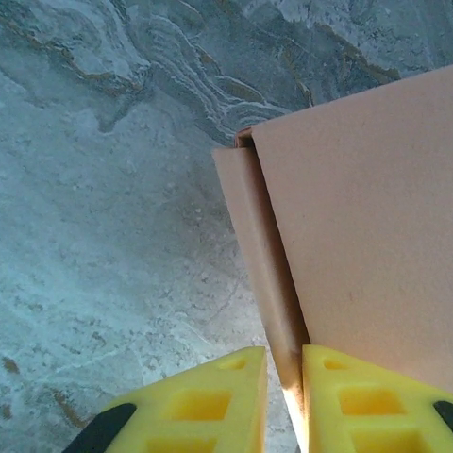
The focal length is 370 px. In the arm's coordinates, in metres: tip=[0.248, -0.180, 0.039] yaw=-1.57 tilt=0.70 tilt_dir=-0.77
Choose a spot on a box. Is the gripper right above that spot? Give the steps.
Box: at (401, 209)
Going straight down, the gripper lands at: (266, 357)
Offset right in the picture ≈ 0.032 m
Offset up in the picture ≈ 0.040 m
Picture right, in the arm's axes = (cos(yaw), sin(yaw)) = (cos(-1.57), sin(-1.57)) = (0.001, -1.000)
Picture up, in the arm's axes = (-sin(yaw), cos(yaw)) = (1.000, 0.001)
Move = offset right × picture right + offset up × picture up = 0.032 × (0.001, -1.000) + 0.040 × (1.000, 0.001) = (0.040, -0.032) m
Target = tip + move = (0.248, -0.180) + (0.040, -0.032) = (0.288, -0.212) m
Length of the move = √(0.040² + (-0.032)²) = 0.051 m
Lined up (within 0.02 m)? 0.051 ≥ 0.02, so no
